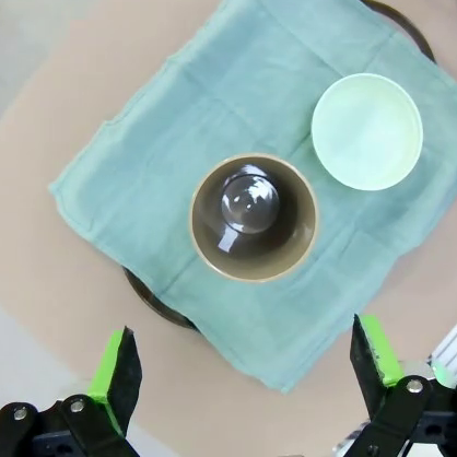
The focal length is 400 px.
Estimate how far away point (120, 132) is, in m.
0.40
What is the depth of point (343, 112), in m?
0.36
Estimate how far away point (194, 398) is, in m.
0.44
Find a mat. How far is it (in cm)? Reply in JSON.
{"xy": [163, 151], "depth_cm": 41.5}
